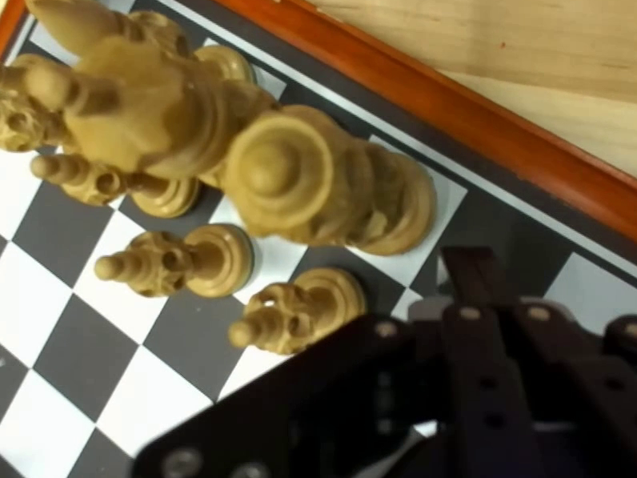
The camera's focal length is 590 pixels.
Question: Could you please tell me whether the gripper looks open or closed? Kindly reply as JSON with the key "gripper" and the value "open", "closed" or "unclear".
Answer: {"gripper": "closed"}

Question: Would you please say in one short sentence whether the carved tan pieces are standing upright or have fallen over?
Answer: The carved tan pieces are standing upright.

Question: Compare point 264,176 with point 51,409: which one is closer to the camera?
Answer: point 264,176

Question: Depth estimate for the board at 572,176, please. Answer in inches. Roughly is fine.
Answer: 7 in

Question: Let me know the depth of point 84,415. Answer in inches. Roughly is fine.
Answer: 10 in

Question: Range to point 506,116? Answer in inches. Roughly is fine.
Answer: 8 in

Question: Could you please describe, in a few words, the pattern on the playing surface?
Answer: Black and white checks

